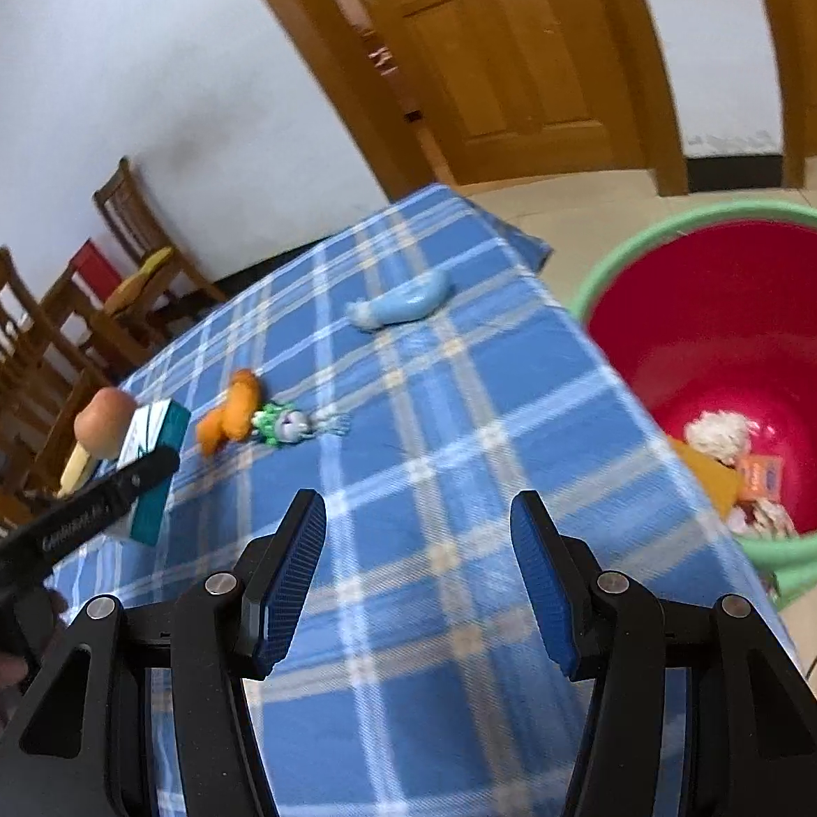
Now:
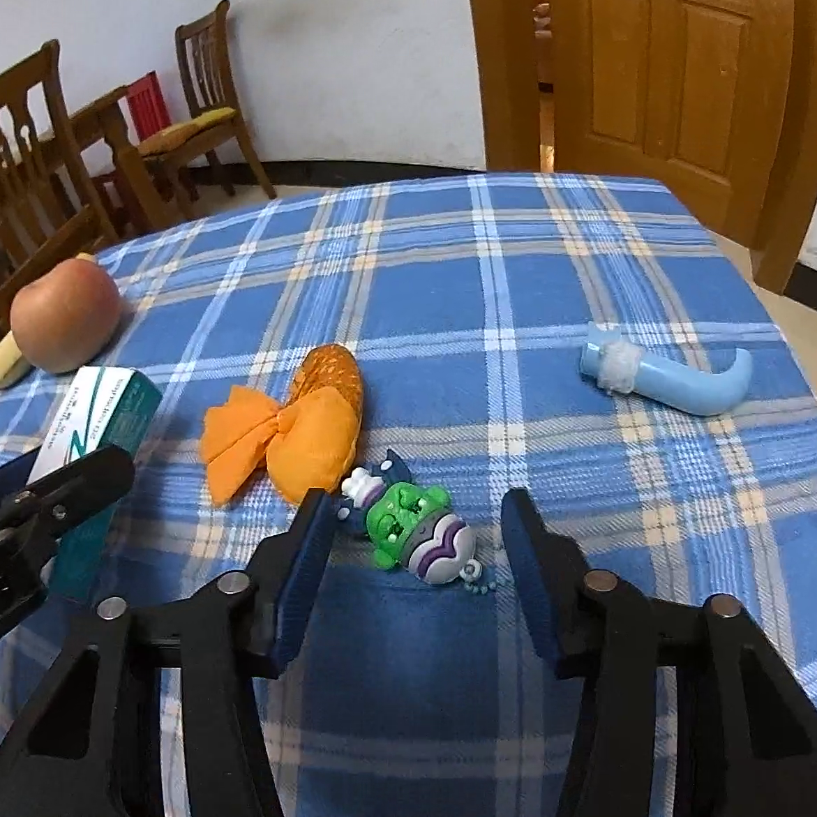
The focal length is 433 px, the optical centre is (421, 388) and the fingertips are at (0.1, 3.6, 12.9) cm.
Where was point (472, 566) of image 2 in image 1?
[302, 426]
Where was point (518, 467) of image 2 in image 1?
[328, 384]
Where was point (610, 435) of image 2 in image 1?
[369, 350]
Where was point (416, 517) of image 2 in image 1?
[277, 414]
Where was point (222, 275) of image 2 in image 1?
[193, 368]
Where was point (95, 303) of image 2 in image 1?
[125, 408]
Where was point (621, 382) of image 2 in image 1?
[368, 322]
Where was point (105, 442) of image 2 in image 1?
[159, 442]
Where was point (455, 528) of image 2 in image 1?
[291, 411]
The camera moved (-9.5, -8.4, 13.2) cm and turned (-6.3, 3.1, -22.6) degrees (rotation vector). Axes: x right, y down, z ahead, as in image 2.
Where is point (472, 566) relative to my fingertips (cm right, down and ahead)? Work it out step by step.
Match in image 1: (302, 426)
Lens distortion: small
Without the rotation = (302, 426) rotated by (6.3, -3.1, 22.6) degrees = (280, 326)
Shift in y = 326 - 566 = -240 px
Pixels from centre = 326 - 388 = -62 px
Depth = (focal length * move down - pixels from centre * move ahead) / shift = (433 * (-8.4) - (-62) * 13.2) / (-240) = (-3637.2 - (-818.4)) / (-240) = -2818.8 / (-240) = 11.7 cm
Right of the camera ~ 1.5 cm
Down from the camera ~ 5.2 cm
Offset = (right, down, depth) - fingertips = (1.5, 5.2, 11.7) - (0.1, 3.6, 12.9) = (1.4, 1.6, -1.2) cm
If I closed now, would that point be between the fingertips? maybe
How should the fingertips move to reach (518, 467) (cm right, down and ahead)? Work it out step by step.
Match in image 1: (328, 384)
Lens distortion: small
Without the rotation = (328, 384) rotated by (6.3, -3.1, 22.6) degrees = (321, 296)
Shift in x = 321 - 518 = -197 px
Pixels from centre = 321 - 421 = -100 px
Depth = (focal length * move right - pixels from centre * move ahead) / shift = (433 * (-9.5) - (-100) * 13.2) / (-197) = (-4113.5 - (-1320)) / (-197) = -2793.5 / (-197) = 14.2 cm
Right of the camera ~ 3.3 cm
Down from the camera ~ 2.7 cm
Offset = (right, down, depth) - fingertips = (3.3, 2.7, 14.2) - (0.1, 3.6, 12.9) = (3.2, -0.9, 1.3) cm
If I closed now, would that point be between the fingertips? maybe
